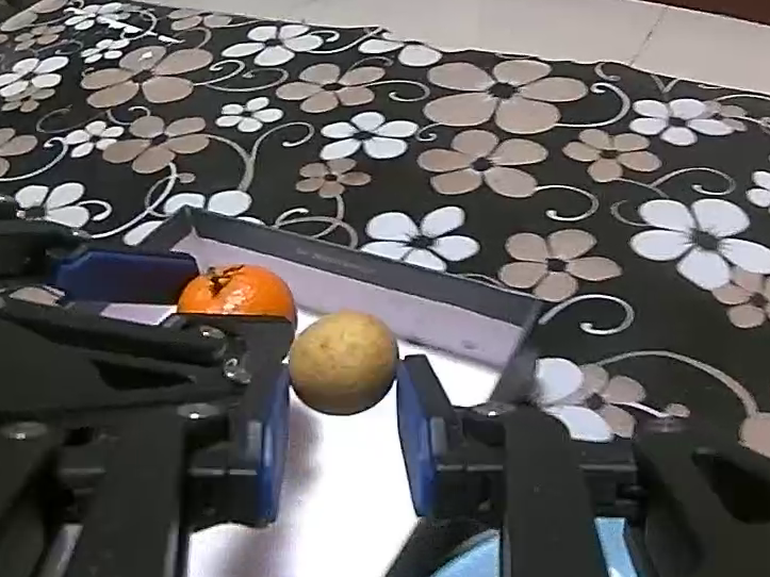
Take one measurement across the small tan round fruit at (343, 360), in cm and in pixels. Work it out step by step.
Physical size ≈ 1.8 cm
Edge pixels: (343, 312), (343, 414)
Size in pixels = 414 - 312 = 102 px
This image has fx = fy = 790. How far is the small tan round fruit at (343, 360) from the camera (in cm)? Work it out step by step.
Distance from the camera = focal length · physical size / size in pixels = 790 · 1.8 / 102 = 13.9 cm
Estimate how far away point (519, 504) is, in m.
0.07
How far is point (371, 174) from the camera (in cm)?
45.2
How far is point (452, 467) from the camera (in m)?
0.09
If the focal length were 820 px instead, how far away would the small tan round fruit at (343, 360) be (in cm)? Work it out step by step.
Distance from the camera = focal length · physical size / size in pixels = 820 · 1.8 / 102 = 14.5 cm
